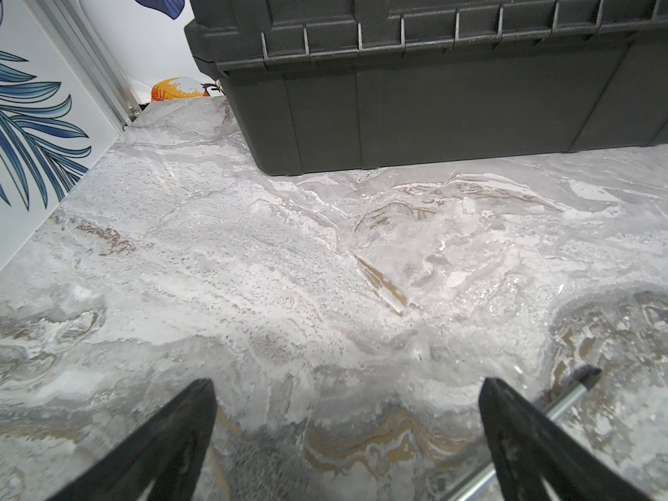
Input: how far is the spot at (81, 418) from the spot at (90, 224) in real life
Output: roughly 15.7 cm
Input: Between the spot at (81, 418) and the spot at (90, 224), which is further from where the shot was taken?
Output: the spot at (90, 224)
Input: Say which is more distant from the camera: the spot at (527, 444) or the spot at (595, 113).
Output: the spot at (595, 113)
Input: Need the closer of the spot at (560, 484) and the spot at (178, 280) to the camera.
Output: the spot at (560, 484)
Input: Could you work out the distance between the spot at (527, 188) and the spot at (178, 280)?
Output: roughly 27.6 cm
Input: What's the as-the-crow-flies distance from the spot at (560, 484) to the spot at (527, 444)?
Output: roughly 1.0 cm
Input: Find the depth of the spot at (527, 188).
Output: roughly 21.9 cm
